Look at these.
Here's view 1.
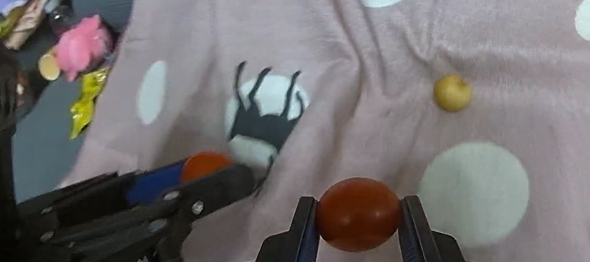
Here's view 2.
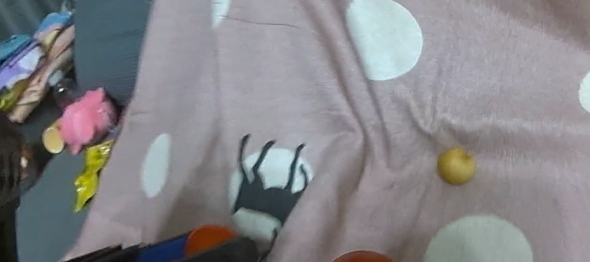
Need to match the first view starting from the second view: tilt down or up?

Down

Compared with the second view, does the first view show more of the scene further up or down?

Down

